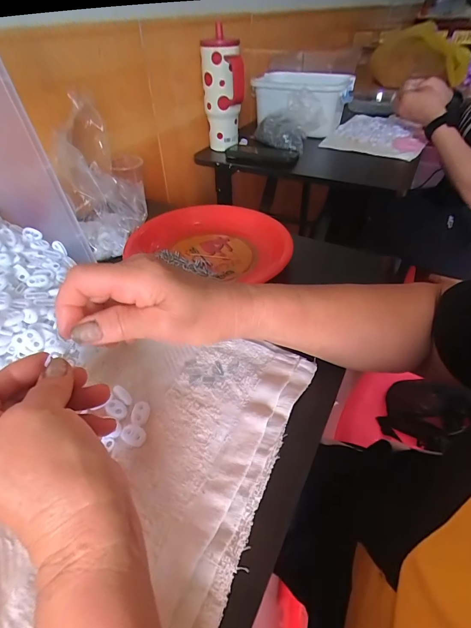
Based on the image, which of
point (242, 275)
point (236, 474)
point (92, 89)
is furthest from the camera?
point (92, 89)

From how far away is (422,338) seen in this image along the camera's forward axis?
311 millimetres

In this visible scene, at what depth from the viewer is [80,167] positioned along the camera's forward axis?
1.435 ft

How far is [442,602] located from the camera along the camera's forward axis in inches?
7.08

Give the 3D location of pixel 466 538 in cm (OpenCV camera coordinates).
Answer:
(12.9, 12.5, 18.8)

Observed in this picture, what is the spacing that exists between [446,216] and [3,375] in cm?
98.0

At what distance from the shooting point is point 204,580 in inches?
8.24

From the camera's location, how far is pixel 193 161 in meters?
0.817

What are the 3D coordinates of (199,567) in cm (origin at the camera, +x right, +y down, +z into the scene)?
(-2.3, 15.9, 21.3)

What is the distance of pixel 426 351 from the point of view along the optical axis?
0.321 m

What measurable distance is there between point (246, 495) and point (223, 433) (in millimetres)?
53

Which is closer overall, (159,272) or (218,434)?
(159,272)

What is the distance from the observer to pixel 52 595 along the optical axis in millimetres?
143

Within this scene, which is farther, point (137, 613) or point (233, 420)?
point (233, 420)

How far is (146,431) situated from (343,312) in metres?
0.194

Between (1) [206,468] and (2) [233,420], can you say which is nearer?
(1) [206,468]

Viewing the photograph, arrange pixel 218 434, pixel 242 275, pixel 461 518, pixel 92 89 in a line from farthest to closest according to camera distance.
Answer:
1. pixel 92 89
2. pixel 242 275
3. pixel 218 434
4. pixel 461 518

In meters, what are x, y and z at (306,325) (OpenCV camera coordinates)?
(0.059, 0.010, 0.280)

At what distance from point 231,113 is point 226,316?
0.692m

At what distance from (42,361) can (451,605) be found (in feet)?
0.907

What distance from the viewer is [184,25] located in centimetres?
62.8

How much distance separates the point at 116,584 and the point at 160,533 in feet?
0.255

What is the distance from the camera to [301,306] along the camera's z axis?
27.6cm
